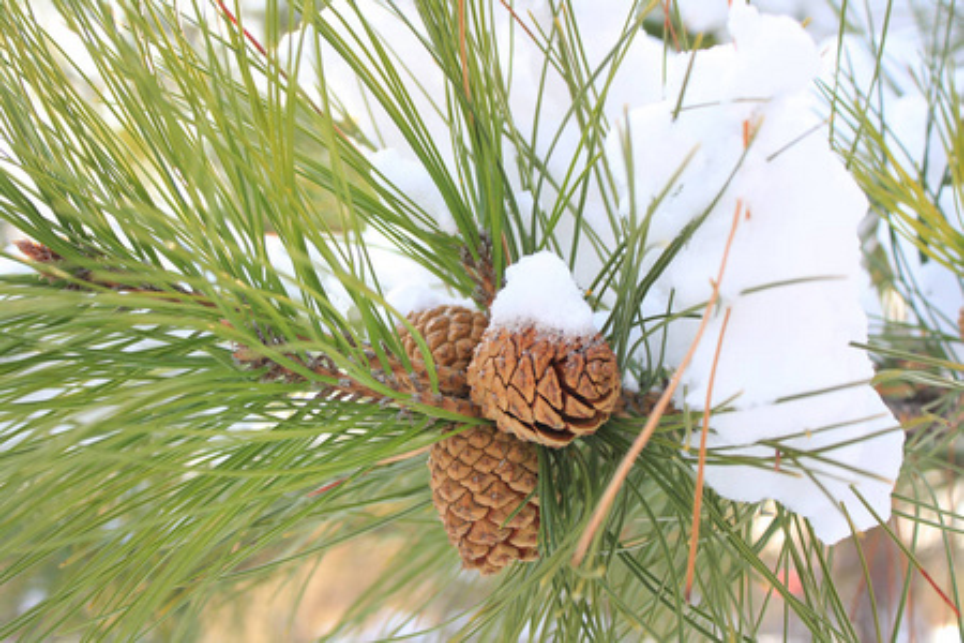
Question: What does the snow on pine needle seen at [765, 277] measure lengthwise? Use inches. Roughly is fine.
Answer: 6

Question: Do you know how wide the snow clump seen at [543, 298] is? Use inches. Roughly is fine.
Answer: 1

